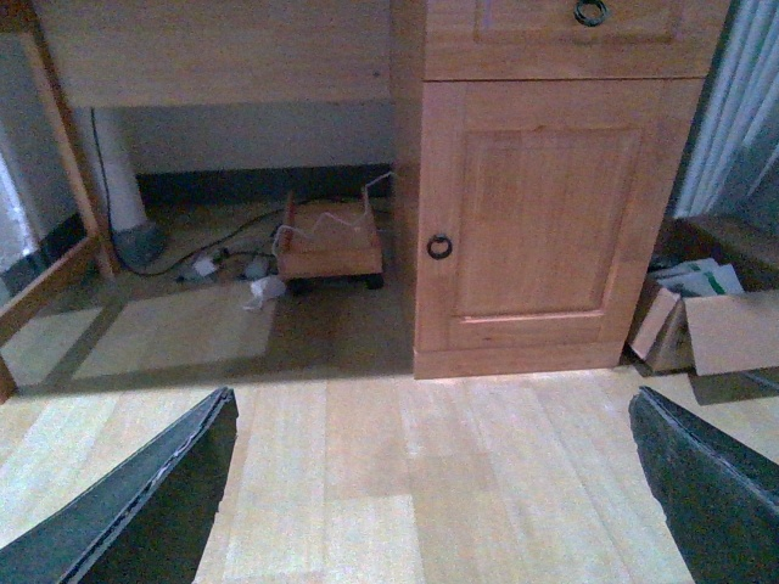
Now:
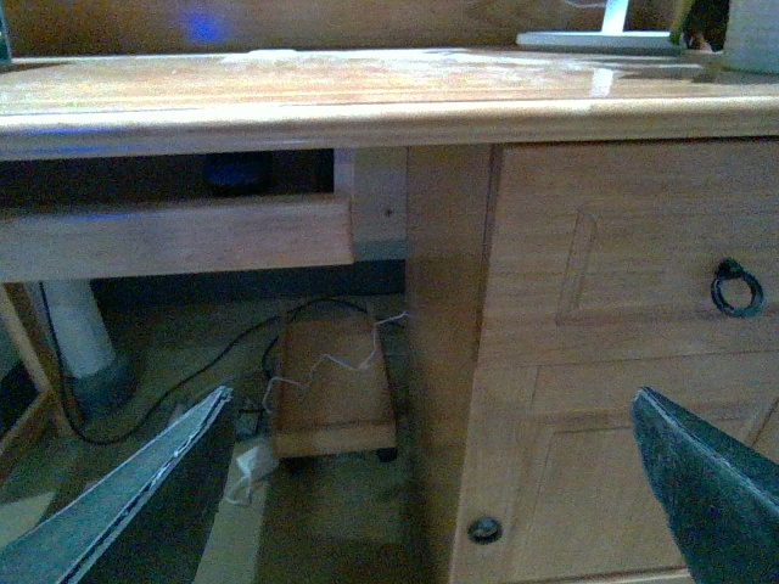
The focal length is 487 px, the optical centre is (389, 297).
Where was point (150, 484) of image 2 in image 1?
on the gripper
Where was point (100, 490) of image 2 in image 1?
on the gripper
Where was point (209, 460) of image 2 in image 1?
on the gripper
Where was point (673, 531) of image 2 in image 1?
on the gripper
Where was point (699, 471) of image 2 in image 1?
on the gripper
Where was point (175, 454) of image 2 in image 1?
on the gripper
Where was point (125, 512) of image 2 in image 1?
on the gripper
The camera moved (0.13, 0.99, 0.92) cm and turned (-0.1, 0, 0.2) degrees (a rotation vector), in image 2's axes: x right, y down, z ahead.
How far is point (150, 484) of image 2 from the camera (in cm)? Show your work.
Match in image 1: it moves with the camera, so can't triangulate
Estimated depth ≈ 7.2 cm
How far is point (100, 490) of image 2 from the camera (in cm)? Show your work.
Match in image 1: it moves with the camera, so can't triangulate
Estimated depth ≈ 7.0 cm
